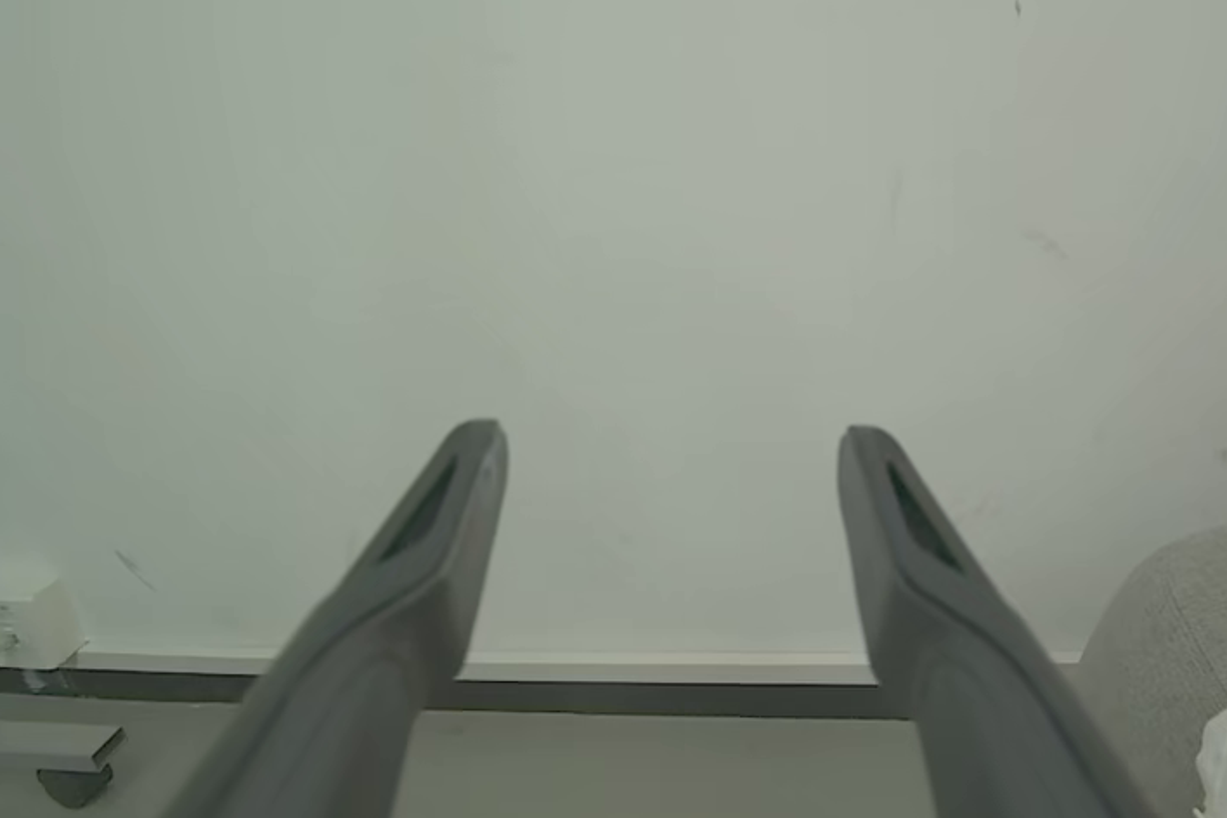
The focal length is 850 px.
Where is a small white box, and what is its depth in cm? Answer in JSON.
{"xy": [26, 610], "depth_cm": 85.8}
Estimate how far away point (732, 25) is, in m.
0.576
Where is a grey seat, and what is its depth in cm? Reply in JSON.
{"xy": [1219, 607], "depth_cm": 37.5}
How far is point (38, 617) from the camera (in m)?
0.866
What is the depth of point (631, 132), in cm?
61.6
